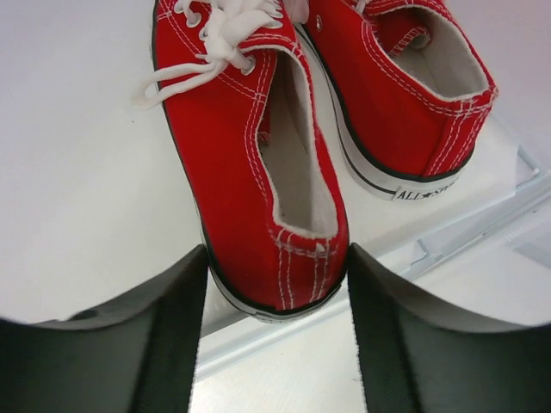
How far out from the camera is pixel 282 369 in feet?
1.385

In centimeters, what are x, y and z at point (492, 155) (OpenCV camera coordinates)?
(12.4, -3.1, 19.5)

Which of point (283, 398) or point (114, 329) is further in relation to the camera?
point (283, 398)

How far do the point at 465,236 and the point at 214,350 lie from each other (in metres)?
0.312

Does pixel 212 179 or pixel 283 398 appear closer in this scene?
pixel 212 179

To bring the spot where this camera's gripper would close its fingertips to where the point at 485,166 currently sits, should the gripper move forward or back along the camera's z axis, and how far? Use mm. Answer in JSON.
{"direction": "forward", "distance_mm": 43}

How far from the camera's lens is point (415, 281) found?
35.5 cm

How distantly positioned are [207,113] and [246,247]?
59mm

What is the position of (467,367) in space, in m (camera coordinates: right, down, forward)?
(0.030, 0.026, 0.054)

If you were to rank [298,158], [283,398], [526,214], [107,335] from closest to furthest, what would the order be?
[107,335] → [298,158] → [526,214] → [283,398]

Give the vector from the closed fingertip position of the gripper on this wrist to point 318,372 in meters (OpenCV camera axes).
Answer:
(0.049, 0.190, 0.274)

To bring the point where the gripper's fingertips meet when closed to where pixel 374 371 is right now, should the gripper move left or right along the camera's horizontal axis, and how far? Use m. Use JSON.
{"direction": "right", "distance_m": 0.031}

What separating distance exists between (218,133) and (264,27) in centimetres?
4.7

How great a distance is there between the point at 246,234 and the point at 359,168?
78mm

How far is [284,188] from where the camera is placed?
0.492 ft

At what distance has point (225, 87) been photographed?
0.462ft

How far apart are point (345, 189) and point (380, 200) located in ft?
0.062

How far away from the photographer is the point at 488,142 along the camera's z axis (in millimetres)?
199

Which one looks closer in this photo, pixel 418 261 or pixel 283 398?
pixel 418 261

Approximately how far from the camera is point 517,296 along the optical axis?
476 millimetres

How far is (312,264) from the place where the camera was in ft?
0.397

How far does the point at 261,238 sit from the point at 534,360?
3.47 inches

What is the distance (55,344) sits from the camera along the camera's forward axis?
0.159 feet

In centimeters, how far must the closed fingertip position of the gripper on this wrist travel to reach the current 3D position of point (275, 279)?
2.8

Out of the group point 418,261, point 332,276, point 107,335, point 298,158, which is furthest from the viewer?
point 418,261

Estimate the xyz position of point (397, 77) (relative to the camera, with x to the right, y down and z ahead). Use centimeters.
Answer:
(4.9, -5.4, 14.0)

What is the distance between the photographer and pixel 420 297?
0.087m
